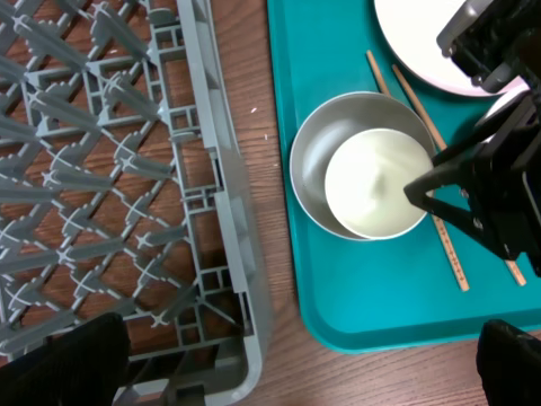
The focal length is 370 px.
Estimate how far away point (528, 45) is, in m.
0.154
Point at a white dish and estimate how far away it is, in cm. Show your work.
Position in the image: (379, 161)
Endpoints: (369, 238), (385, 129)
Apparent size = √((385 − 369)² + (238 − 129)²) = 110 px
Physical size ≈ 7.5 cm
Distance from the camera = focal length × physical size / apparent size = 370 × 7.5 / 110 = 25.2 cm
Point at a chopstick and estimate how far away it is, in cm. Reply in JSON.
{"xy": [454, 259], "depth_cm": 34.2}
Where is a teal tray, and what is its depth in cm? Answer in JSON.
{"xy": [384, 302], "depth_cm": 34.1}
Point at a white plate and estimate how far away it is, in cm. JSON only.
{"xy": [411, 18], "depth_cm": 33.8}
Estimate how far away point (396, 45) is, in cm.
32.6
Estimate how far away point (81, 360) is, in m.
0.076
